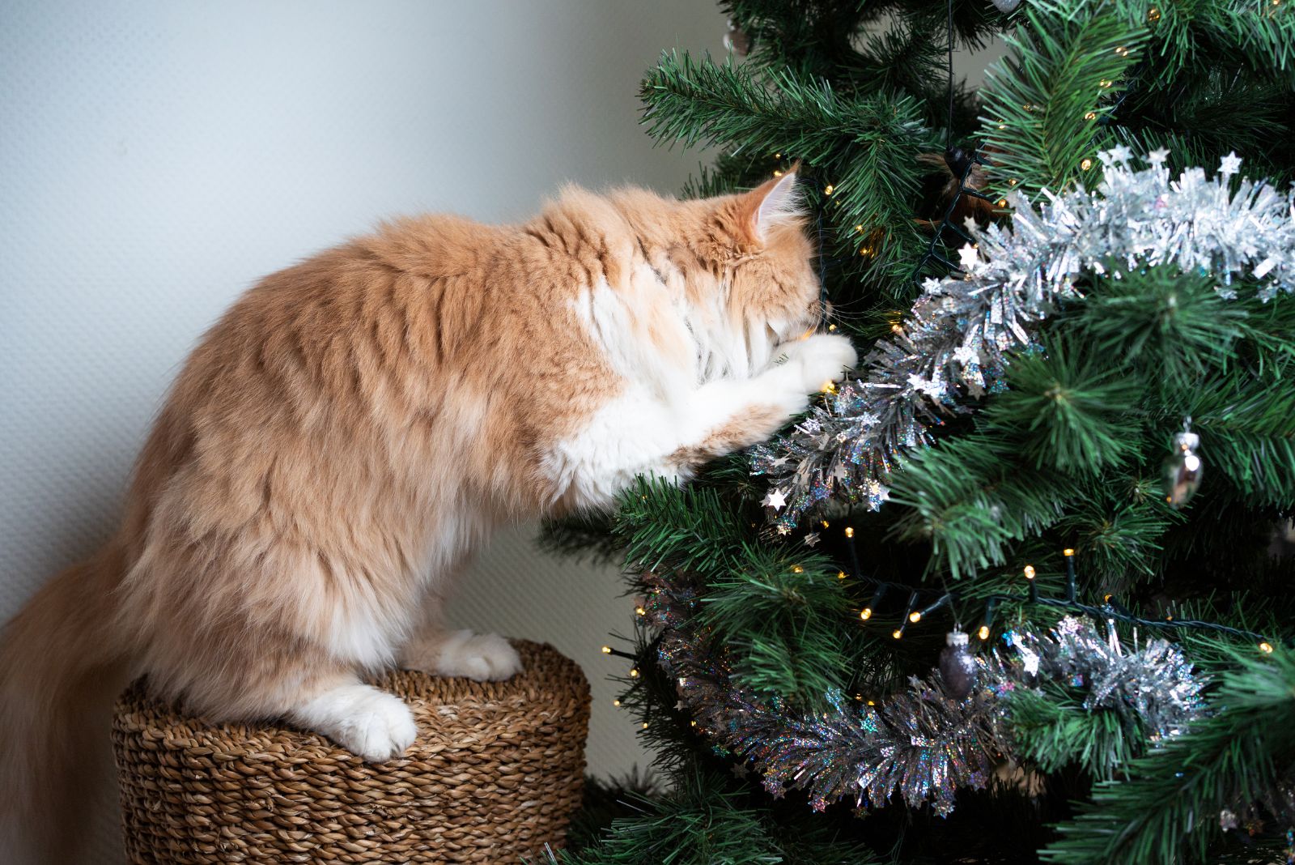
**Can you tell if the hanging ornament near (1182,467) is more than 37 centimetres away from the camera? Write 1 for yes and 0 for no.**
1

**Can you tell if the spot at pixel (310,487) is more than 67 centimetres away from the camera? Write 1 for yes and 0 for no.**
1

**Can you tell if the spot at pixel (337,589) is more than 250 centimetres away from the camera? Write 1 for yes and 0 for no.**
0

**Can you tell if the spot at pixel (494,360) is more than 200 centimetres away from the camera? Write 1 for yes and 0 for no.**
0

